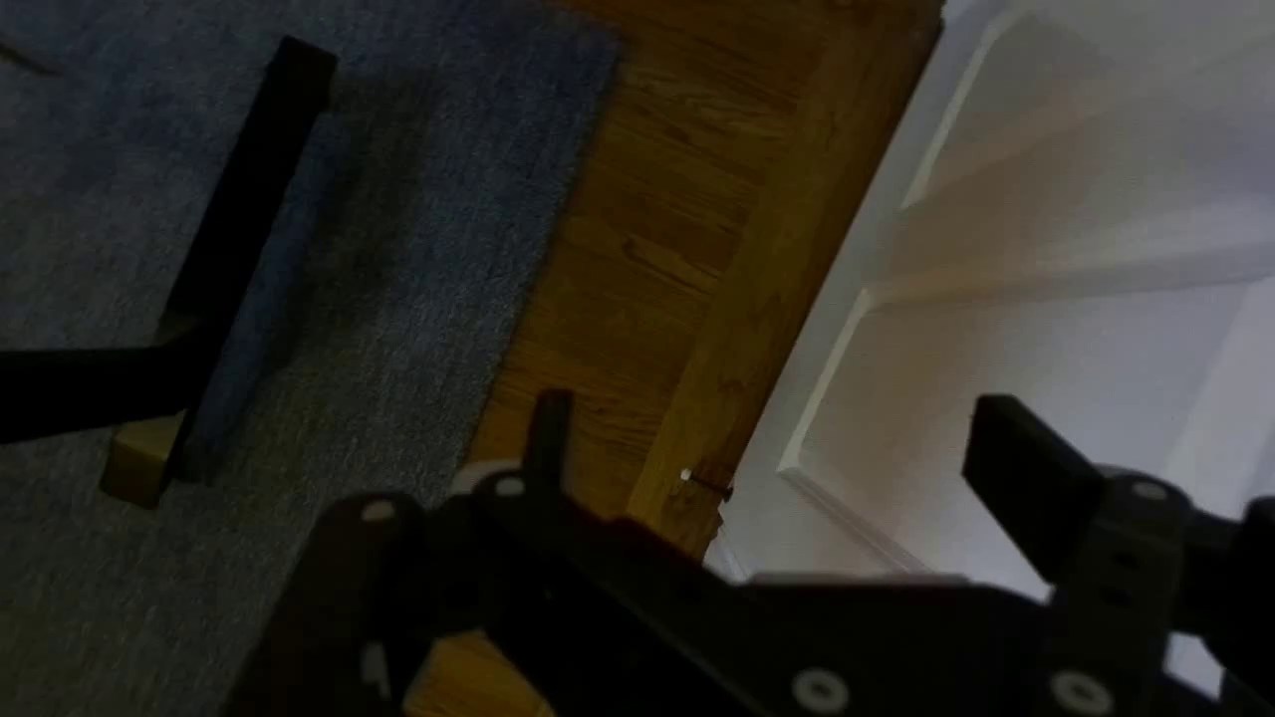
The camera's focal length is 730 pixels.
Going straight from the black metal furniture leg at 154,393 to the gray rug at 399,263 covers three hundred fifty-eight millimetres.
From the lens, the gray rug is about one thousand ninety millimetres away.
